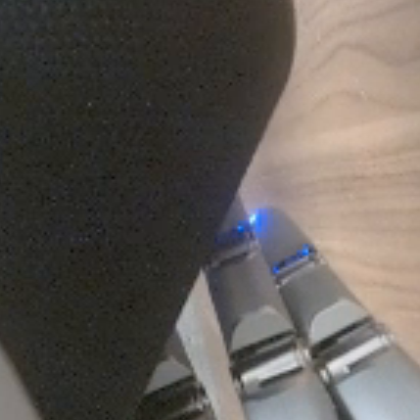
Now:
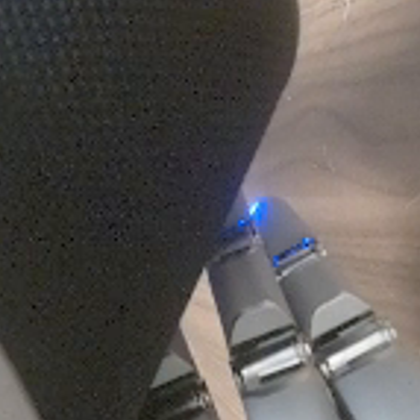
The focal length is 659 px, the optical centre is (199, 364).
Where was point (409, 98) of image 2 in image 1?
out of view
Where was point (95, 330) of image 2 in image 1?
on the gripper
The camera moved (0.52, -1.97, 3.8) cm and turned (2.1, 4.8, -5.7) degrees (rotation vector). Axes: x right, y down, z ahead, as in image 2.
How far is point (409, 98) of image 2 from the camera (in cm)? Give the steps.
In image 1: out of view, so can't triangulate
Estimated depth ≈ 21.5 cm
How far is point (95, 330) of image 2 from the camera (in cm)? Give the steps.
In image 1: it moves with the camera, so can't triangulate
Estimated depth ≈ 9.7 cm
